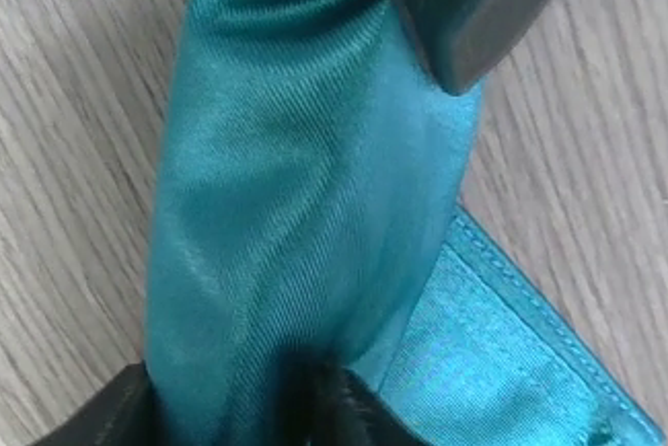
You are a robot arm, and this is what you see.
(1) Give me the fingertip distance to the napkin at x=282, y=233.
Solution: 4.2 centimetres
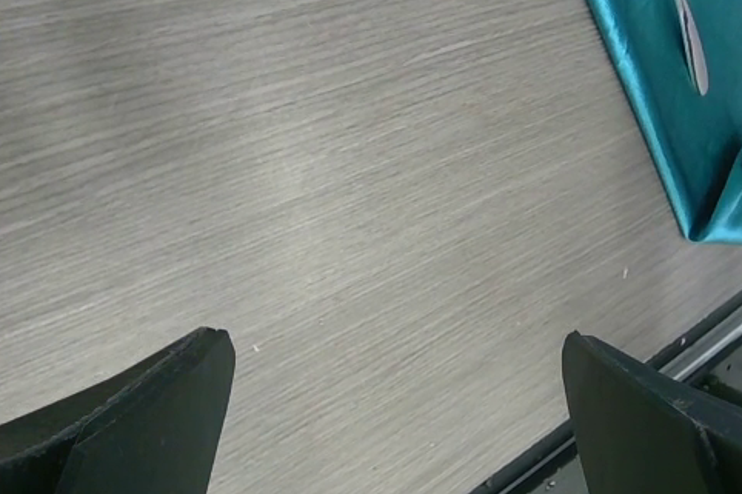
(2) Give me the fingertip distance to the napkin at x=724, y=96.
Solution: 41.3 centimetres
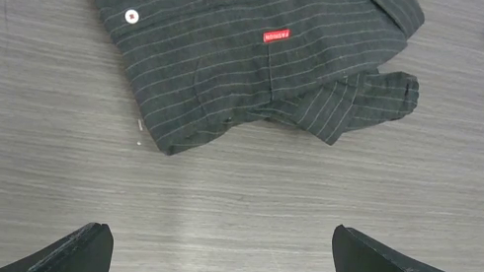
(3) Give me the fingertip distance to the striped shirt at x=249, y=46.
Solution: 24.5 centimetres
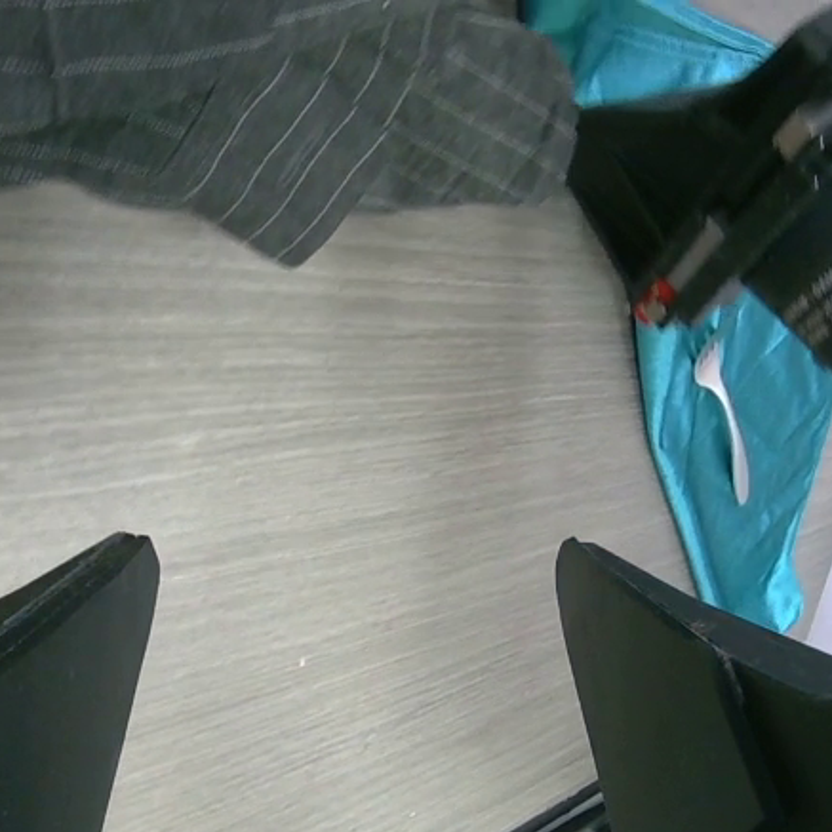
(4) Give me the fingertip distance to the dark shirt at x=237, y=115.
Solution: 10.3 centimetres
